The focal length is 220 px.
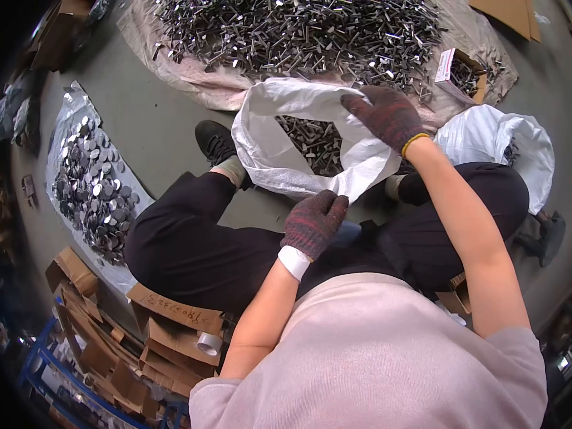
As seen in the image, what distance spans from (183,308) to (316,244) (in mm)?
533

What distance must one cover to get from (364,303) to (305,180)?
22.4cm

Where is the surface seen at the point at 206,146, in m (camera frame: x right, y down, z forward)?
(-0.218, -0.180, 0.542)

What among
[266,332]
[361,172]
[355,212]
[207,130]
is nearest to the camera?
[266,332]

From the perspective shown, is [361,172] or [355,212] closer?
[361,172]

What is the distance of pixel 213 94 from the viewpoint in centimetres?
54.0

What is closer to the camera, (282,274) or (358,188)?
(282,274)

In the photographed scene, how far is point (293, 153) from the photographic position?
505 mm

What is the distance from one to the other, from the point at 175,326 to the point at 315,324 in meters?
0.730

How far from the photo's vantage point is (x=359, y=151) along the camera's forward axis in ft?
1.182

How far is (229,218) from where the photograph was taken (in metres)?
0.703

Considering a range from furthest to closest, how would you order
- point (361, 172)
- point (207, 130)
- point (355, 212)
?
point (355, 212)
point (207, 130)
point (361, 172)

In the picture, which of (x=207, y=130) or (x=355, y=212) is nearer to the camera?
(x=207, y=130)

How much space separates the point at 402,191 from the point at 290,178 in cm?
28.5

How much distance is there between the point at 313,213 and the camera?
32.0cm

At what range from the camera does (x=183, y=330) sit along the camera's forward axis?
70.4cm

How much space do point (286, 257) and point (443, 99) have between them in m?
0.663

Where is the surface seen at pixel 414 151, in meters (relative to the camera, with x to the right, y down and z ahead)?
(0.156, -0.079, 0.230)

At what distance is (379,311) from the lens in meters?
0.250

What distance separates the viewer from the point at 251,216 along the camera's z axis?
68.7cm

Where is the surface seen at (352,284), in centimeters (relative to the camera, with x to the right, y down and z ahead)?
(9.9, 10.5, 30.6)

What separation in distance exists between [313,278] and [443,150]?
0.546 m

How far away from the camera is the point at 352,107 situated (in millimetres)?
269
